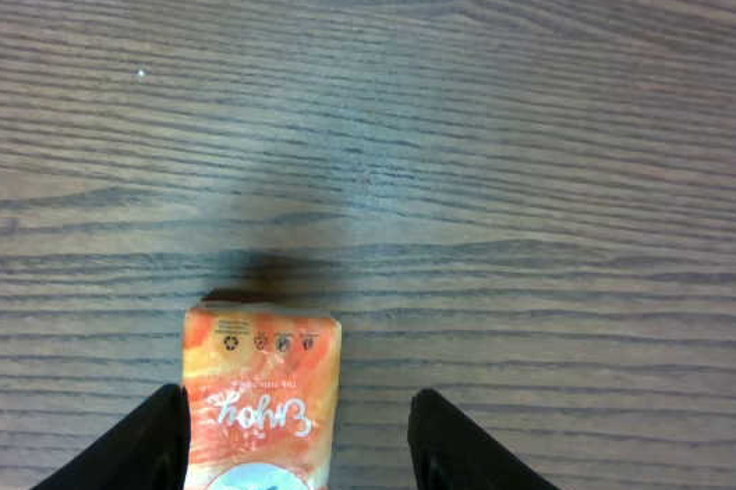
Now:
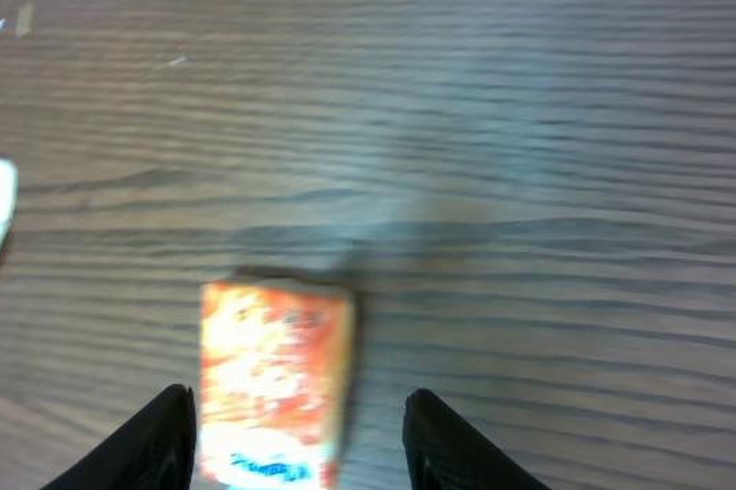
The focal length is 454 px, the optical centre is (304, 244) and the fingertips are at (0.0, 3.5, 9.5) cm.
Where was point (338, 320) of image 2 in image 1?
[330, 342]
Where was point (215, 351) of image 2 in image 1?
[199, 383]
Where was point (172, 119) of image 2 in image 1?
[130, 132]
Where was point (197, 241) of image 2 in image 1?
[158, 266]
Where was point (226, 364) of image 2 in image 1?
[214, 396]
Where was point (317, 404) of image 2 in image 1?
[310, 429]
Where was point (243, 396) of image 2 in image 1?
[232, 429]
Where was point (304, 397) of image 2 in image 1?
[298, 423]
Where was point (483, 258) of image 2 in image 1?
[446, 276]
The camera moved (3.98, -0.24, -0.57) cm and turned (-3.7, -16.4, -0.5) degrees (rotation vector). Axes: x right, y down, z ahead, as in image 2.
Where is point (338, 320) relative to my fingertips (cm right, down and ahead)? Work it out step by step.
In image 1: (330, 342)
Lens distortion: small
With the camera's turn undone = (330, 342) rotated by (3.7, 16.4, 0.5) degrees = (464, 317)
Disparity in x = 464 - 338 = 126 px
Pixels from centre = 464 - 304 = 160 px
Depth = (focal length * move right - pixels from centre * move ahead) / disparity = (454 * 3.98 - 160 * (-0.57)) / 126 = (1806.92 - (-91.2)) / 126 = 1898.12 / 126 = 15.1 cm
Right of the camera = (x - centre x) * depth / focal length = (338 - 304) * 15.1 / 454 = 1.1 cm
Down from the camera = (y - centre y) * depth / focal length = (320 - 244) * 15.1 / 454 = 2.5 cm
From the fingertips = (right, down, depth) - fingertips = (1.1, 2.5, 15.1) - (0.0, 3.5, 9.5) = (1.1, -1.0, 5.6) cm
Between the fingers? no
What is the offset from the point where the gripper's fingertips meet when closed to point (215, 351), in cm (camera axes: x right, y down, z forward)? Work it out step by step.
In image 1: (199, 383)
Lens distortion: small
With the camera's turn undone = (199, 383) rotated by (3.7, 16.4, 0.5) degrees = (330, 348)
Disparity in x = 330 - 215 = 115 px
Pixels from centre = 330 - 304 = 26 px
Depth = (focal length * move right - pixels from centre * move ahead) / disparity = (454 * 3.98 - 26 * (-0.57)) / 115 = (1806.92 - (-14.82)) / 115 = 1821.74 / 115 = 15.8 cm
Right of the camera = (x - centre x) * depth / focal length = (215 - 304) * 15.8 / 454 = -3.1 cm
Down from the camera = (y - centre y) * depth / focal length = (351 - 244) * 15.8 / 454 = 3.7 cm
From the fingertips = (right, down, depth) - fingertips = (-3.1, 3.7, 15.8) - (0.0, 3.5, 9.5) = (-3.1, 0.2, 6.3) cm
Between the fingers? no
